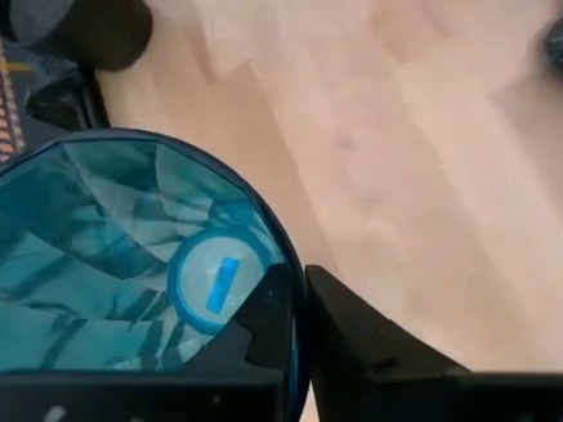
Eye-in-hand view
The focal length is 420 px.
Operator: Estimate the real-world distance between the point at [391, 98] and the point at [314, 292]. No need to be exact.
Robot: 24 cm.
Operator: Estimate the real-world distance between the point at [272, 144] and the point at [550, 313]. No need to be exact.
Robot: 22 cm.
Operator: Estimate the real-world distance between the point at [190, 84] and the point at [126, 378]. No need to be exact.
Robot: 36 cm.
